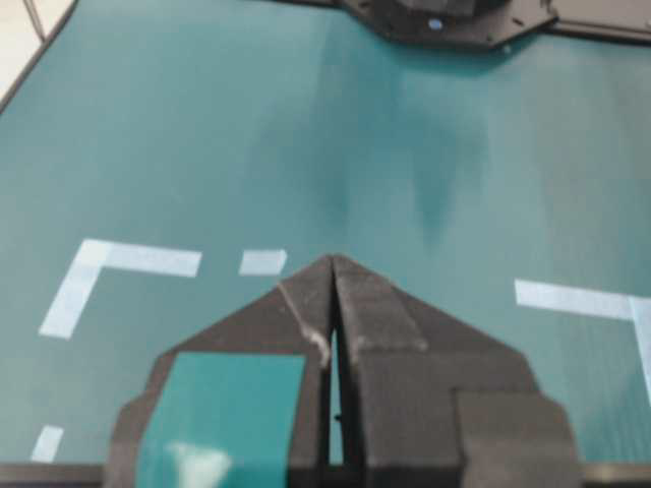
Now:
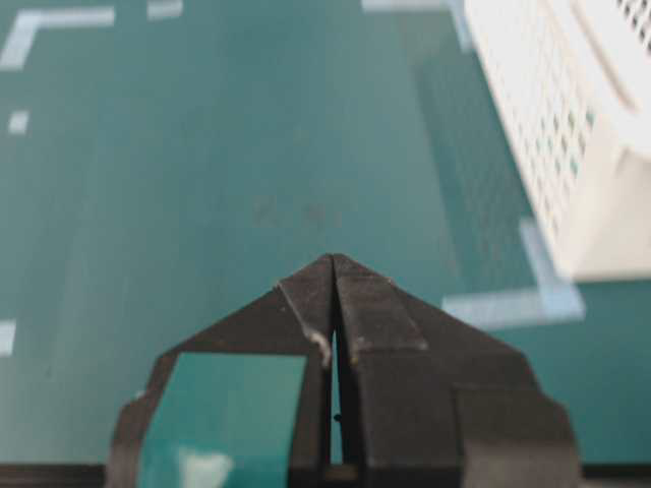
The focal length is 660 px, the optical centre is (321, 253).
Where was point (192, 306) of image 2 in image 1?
out of view
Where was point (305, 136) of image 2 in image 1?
out of view
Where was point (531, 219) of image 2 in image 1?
out of view
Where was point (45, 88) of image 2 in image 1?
[92, 388]
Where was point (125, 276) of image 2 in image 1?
out of view
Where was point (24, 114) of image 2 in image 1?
[57, 431]
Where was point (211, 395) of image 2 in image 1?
on the gripper
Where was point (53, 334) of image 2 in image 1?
out of view
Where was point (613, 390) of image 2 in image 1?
out of view
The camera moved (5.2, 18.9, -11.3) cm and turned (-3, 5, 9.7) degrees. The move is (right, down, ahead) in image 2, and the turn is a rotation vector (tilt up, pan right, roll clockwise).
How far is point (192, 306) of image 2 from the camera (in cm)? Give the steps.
Match in image 1: out of view, so can't triangulate
Depth ≈ 34.7 cm
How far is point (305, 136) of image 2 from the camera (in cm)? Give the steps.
Match in image 1: out of view, so can't triangulate
Depth ≈ 42.7 cm
